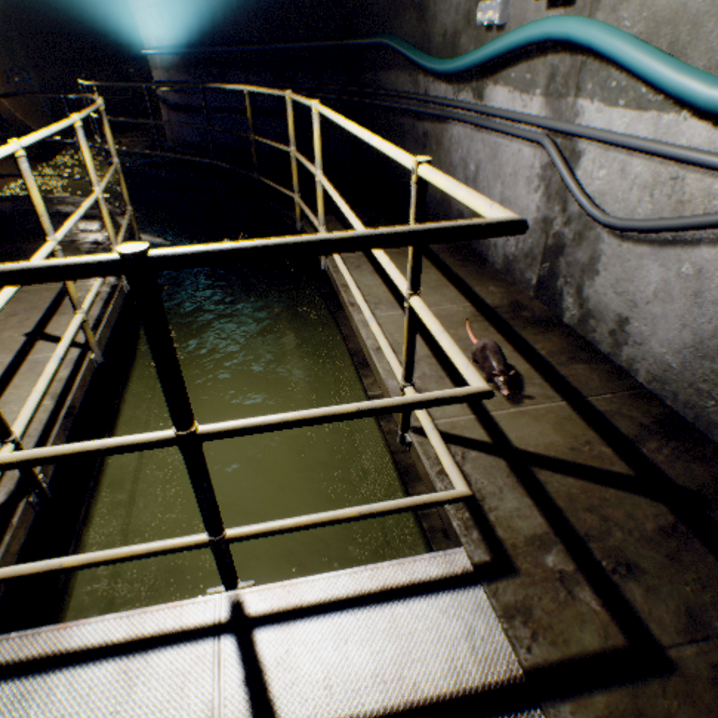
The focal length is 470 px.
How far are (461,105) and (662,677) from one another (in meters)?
4.22

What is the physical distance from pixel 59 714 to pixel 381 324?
2.66 meters

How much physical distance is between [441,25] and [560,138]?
6.98 ft

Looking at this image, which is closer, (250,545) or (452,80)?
(250,545)

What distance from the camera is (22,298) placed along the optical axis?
3.84 m

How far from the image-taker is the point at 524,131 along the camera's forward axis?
11.3 feet

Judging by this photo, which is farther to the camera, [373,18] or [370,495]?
[373,18]

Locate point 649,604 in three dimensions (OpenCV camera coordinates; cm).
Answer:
(100, 85, 162)

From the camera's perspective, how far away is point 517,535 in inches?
73.3

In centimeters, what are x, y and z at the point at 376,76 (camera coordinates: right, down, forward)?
(18, -328, 584)

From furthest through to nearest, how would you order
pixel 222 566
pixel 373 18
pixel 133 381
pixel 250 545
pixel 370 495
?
pixel 373 18 → pixel 133 381 → pixel 370 495 → pixel 250 545 → pixel 222 566

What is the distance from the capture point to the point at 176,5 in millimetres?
7970

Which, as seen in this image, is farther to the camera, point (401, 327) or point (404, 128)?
point (404, 128)

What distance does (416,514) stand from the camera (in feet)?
9.35

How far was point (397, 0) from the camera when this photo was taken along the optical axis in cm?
510

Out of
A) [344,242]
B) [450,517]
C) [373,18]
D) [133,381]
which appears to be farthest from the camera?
[373,18]

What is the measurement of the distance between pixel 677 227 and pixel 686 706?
1929mm

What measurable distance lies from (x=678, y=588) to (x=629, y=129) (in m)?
2.25

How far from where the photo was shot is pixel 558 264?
3.37 m

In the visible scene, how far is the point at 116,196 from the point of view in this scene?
1008cm

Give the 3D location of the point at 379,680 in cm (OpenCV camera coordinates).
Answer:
(6, 101, 141)

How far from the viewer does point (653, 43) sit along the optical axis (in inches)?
96.3

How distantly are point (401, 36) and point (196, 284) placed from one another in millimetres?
3786
